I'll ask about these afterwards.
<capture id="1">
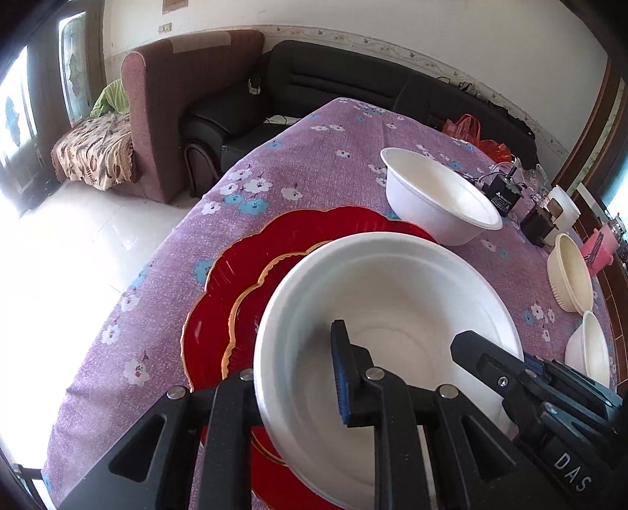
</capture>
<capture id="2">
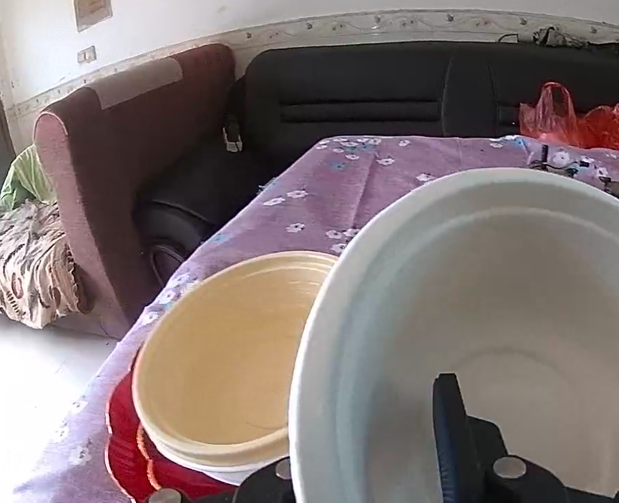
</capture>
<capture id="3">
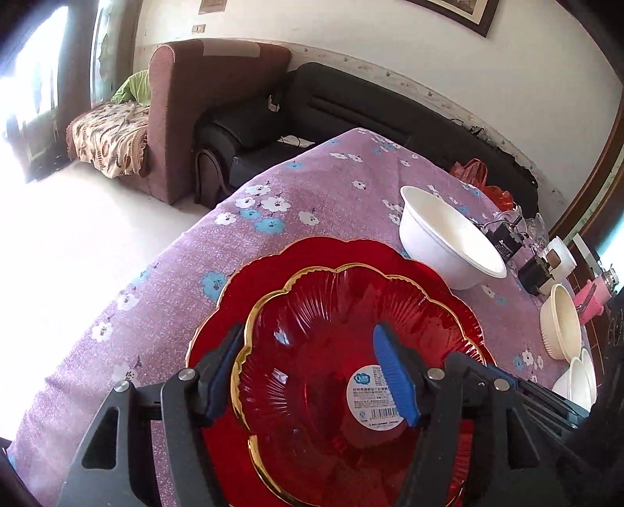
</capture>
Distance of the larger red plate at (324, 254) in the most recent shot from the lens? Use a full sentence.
From where the picture was taken, the larger red plate at (324, 254) in the most recent shot is about 158 mm away.
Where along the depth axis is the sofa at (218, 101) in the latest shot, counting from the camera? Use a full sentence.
The distance between the lens and the sofa at (218, 101) in the latest shot is 971 mm.
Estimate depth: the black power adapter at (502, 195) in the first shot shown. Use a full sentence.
Measured from the camera, the black power adapter at (502, 195) in the first shot shown is 302 mm away.
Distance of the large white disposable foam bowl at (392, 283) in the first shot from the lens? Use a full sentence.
The large white disposable foam bowl at (392, 283) in the first shot appears at a camera distance of 131 mm.
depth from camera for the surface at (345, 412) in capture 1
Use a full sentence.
Along the camera's viewing axis, the surface at (345, 412) in capture 1 is 66 mm out.
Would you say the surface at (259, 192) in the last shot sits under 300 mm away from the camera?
yes
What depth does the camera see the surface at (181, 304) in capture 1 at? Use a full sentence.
The surface at (181, 304) in capture 1 sits 148 mm from the camera.
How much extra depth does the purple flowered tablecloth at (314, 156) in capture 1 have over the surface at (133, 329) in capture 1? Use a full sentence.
Compared with the surface at (133, 329) in capture 1, the purple flowered tablecloth at (314, 156) in capture 1 is farther from the lens by 150 mm.
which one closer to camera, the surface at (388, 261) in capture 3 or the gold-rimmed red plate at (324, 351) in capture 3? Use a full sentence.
Between the surface at (388, 261) in capture 3 and the gold-rimmed red plate at (324, 351) in capture 3, the one that comes first in depth is the gold-rimmed red plate at (324, 351) in capture 3.
